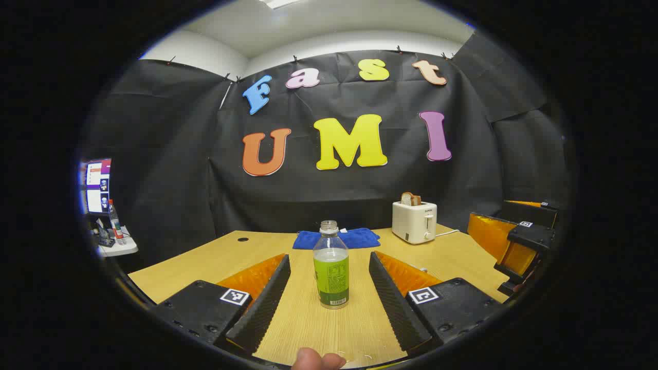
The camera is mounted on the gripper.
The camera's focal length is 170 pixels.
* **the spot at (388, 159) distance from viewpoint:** 0.700 m.
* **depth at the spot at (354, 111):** 0.729 m.
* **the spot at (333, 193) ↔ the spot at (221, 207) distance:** 0.665 m.
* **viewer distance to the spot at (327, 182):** 0.737 m.
